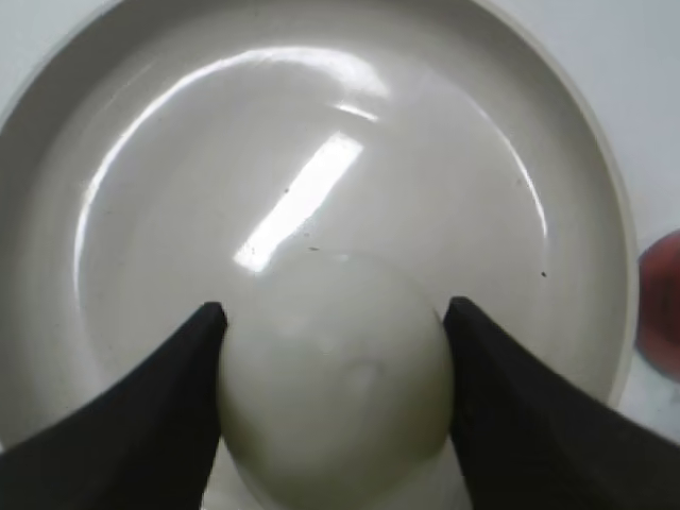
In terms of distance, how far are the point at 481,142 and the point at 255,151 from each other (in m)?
0.078

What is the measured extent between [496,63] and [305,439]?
131mm

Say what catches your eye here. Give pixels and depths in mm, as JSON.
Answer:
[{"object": "pale cream egg", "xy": [335, 376], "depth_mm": 96}]

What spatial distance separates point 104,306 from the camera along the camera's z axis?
7.39 inches

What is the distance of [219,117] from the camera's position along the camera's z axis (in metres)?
0.186

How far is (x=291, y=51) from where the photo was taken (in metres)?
0.184

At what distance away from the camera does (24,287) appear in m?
0.183

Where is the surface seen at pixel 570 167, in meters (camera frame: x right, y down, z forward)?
(0.074, -0.022, 0.170)

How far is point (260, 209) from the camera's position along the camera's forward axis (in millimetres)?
183

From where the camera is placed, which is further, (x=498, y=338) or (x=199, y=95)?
(x=199, y=95)

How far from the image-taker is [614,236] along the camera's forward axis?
0.546 feet

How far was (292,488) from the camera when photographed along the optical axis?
9.7cm

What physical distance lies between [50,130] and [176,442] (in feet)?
0.470

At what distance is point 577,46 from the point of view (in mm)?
183

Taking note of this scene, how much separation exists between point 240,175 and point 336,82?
0.154ft

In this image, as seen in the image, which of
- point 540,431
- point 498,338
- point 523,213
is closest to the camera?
point 540,431

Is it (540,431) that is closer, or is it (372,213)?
(540,431)

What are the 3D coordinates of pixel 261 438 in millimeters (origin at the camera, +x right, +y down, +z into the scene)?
(-15, 38, 97)
